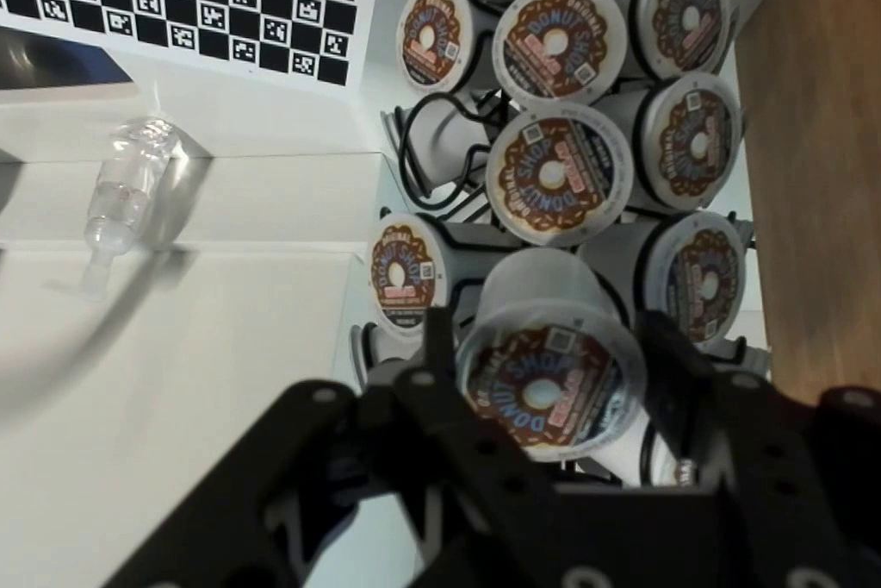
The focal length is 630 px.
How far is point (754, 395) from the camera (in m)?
0.12
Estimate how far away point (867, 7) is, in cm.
31.4
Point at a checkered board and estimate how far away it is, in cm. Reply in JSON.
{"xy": [268, 24], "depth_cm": 41.2}
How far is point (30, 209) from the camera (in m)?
0.71
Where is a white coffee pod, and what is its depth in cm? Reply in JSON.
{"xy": [669, 261], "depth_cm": 20.7}
